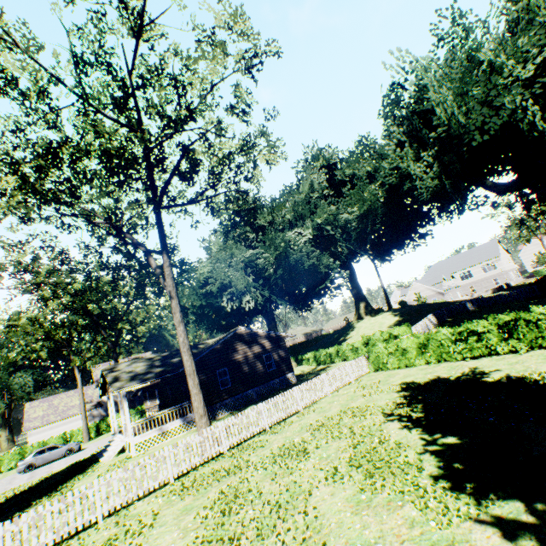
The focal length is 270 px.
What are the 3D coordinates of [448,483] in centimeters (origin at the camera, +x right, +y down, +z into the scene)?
(387, 464, 603)

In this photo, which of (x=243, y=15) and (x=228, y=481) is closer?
(x=228, y=481)

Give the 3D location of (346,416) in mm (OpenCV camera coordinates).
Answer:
(3373, 6570, 12477)

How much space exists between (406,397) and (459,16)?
3074 cm

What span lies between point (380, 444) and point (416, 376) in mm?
8150

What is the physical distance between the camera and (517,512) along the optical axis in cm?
475

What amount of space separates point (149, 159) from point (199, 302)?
2331cm

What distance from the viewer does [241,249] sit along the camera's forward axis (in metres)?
37.2

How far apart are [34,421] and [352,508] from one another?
192 ft

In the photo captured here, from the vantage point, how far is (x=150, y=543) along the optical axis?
7402 mm

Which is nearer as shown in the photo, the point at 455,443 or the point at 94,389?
the point at 455,443

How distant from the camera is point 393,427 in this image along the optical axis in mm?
9742

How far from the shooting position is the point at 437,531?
490 centimetres

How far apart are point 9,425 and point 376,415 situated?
328 ft

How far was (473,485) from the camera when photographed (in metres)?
5.64

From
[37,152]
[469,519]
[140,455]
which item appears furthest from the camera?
[140,455]

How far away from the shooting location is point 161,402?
30.1 m

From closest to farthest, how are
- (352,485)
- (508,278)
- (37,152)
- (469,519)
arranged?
1. (469,519)
2. (352,485)
3. (37,152)
4. (508,278)

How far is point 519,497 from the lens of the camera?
5035mm

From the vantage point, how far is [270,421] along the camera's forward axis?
14539 mm

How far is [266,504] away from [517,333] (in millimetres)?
14303

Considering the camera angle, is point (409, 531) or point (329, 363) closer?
point (409, 531)

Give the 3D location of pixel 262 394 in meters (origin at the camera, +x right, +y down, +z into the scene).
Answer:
(-1.05, 12.00, 26.95)
